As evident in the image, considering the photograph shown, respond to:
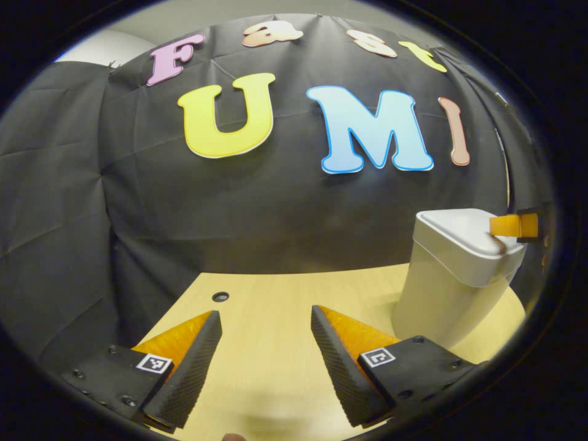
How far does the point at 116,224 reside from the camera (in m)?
0.62

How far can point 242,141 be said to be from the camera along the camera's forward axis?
52.9cm

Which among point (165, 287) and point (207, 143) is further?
point (165, 287)

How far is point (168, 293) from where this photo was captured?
2.309 ft

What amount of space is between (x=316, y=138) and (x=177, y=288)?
0.85 m

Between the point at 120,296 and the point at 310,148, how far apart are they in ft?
3.47

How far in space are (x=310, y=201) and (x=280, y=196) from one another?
0.09 metres

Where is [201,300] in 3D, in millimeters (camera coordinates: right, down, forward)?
(-287, 294, 530)

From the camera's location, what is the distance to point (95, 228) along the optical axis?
1.657 feet

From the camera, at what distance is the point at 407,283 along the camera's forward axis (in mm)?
361

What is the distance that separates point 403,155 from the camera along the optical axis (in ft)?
1.67

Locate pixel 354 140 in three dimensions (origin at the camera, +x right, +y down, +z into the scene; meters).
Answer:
(0.188, -0.267, 0.523)

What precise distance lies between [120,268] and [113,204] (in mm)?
349

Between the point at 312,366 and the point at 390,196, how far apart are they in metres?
0.56

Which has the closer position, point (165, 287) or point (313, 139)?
point (313, 139)

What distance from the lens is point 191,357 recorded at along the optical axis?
0.07 metres

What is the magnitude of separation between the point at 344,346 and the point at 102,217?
0.98 meters

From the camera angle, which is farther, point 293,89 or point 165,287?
point 165,287

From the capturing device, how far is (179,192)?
0.58m

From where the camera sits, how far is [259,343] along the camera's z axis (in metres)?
0.37

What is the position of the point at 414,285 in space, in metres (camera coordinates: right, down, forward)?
(0.254, 0.144, 0.326)
